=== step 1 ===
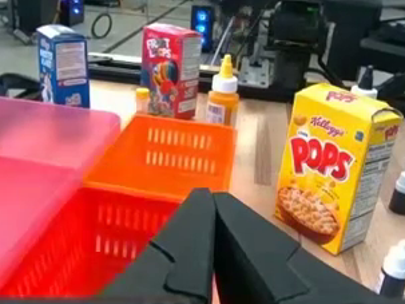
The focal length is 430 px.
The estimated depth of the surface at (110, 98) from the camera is 66.5 cm.
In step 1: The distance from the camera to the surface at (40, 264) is 25.9 cm.
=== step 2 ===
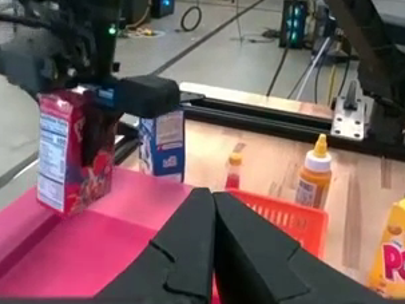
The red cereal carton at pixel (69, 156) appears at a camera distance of 40.6 cm.
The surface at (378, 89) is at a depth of 66.4 cm.
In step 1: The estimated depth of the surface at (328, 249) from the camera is 37.4 cm.
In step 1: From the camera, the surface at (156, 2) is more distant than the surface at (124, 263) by 523.4 cm.
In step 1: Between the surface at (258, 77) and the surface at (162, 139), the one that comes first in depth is the surface at (162, 139).
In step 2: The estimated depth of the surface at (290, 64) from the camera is 382.1 cm.
